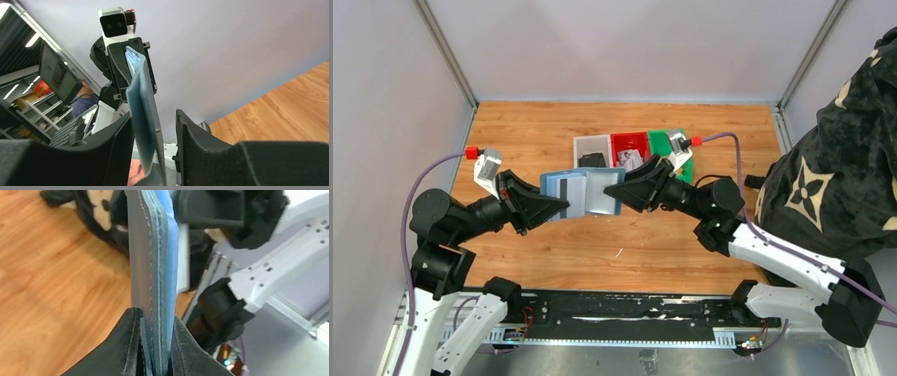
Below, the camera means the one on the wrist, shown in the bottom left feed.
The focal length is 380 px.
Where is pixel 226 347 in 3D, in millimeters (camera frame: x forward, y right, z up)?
(738, 118, -123)

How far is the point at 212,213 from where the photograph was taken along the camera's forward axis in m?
0.221

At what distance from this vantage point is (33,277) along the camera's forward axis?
0.637m

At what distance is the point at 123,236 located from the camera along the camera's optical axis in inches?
28.82

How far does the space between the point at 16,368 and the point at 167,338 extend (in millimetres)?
473

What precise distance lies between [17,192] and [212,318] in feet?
1.514

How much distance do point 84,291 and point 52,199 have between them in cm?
22.7

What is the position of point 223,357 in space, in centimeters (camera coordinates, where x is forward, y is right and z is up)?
(72.0, 11.0, -14.0)

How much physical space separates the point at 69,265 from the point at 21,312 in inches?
5.70

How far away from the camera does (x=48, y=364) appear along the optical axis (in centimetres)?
55.0

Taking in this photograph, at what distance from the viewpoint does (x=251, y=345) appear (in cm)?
79.3

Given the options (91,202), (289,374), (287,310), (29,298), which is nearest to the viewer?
(29,298)

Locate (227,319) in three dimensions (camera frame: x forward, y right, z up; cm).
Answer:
(60.5, 10.0, -5.7)

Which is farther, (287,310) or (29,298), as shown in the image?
(287,310)

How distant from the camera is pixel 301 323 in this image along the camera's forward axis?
933 millimetres

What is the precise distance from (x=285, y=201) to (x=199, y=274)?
1.313 ft

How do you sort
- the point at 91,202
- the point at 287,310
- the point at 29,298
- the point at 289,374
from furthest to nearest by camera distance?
1. the point at 287,310
2. the point at 289,374
3. the point at 91,202
4. the point at 29,298

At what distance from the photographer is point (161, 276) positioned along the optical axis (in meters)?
0.106

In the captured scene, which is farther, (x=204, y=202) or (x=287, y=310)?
(x=287, y=310)

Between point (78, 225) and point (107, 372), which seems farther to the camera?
point (78, 225)

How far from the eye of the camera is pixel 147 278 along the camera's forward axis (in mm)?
111

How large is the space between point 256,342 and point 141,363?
0.731 meters

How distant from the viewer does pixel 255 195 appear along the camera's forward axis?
1.191 feet
